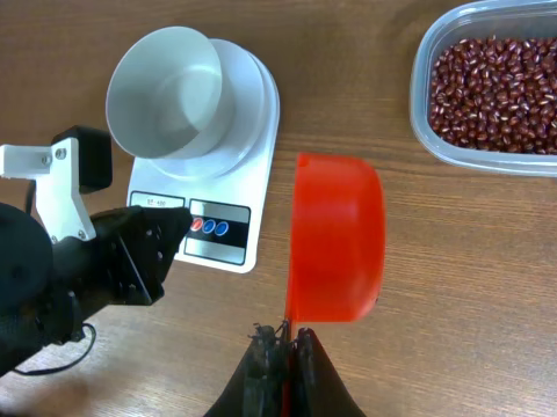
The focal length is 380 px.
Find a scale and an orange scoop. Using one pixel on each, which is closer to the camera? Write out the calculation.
Scale: pixel (214, 184), depth ~ 36.6 cm
Orange scoop: pixel (337, 241), depth ~ 9.4 cm
Depths: 9.4 < 36.6
Closer: orange scoop
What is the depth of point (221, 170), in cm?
35.2
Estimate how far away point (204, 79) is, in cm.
36.4
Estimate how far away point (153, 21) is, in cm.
45.5
